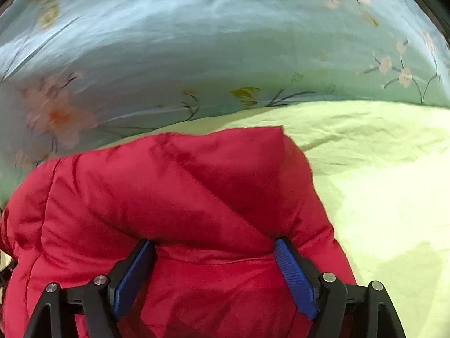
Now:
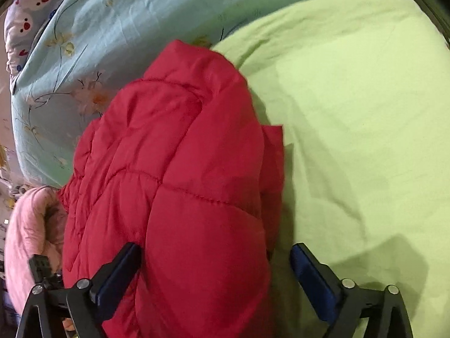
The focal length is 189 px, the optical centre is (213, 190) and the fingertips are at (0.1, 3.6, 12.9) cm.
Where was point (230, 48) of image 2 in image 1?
[291, 127]
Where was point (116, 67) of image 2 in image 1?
[104, 78]
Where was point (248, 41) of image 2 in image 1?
[316, 129]
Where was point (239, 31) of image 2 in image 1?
[307, 109]
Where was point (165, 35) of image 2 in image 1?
[212, 60]
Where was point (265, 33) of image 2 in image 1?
[339, 128]
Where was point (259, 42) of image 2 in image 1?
[329, 137]
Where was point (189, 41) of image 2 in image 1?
[235, 88]
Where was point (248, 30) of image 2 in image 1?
[321, 114]
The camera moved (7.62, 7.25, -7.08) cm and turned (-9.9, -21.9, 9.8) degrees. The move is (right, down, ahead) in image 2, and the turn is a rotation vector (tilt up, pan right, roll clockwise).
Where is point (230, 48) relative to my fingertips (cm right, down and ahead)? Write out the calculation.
Match in image 1: (291, 127)
Lens distortion: large, but it mostly cancels out here
With the camera's turn undone = (291, 127) rotated by (9.9, 21.9, -9.8) degrees = (390, 36)
Shift in x = 390 - 230 = 160 px
Pixels from centre = 390 - 213 = 177 px
Depth = (focal length * move right - pixels from centre * move ahead) / shift = (189 * 7.62 - 177 * (-7.08)) / 160 = (1440.18 - (-1253.16)) / 160 = 2693.34 / 160 = 16.8 cm
Right of the camera ≈ 2.0 cm
Down from the camera ≈ -16.0 cm
From the fingertips = (right, down, depth) - fingertips = (2.0, -16.0, 16.8) - (0.1, 3.6, 12.9) = (1.9, -19.6, 3.9) cm
Between the fingers? no
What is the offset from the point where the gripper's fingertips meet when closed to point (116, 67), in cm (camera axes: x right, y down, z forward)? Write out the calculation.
Match in image 1: (104, 78)
Lens distortion: too large to triangulate
Depth ≈ 20.4 cm
Right of the camera ≈ -14.0 cm
Down from the camera ≈ -17.8 cm
From the fingertips = (right, down, depth) - fingertips = (-14.0, -17.8, 20.4) - (0.1, 3.6, 12.9) = (-14.1, -21.4, 7.5) cm
Between the fingers? no
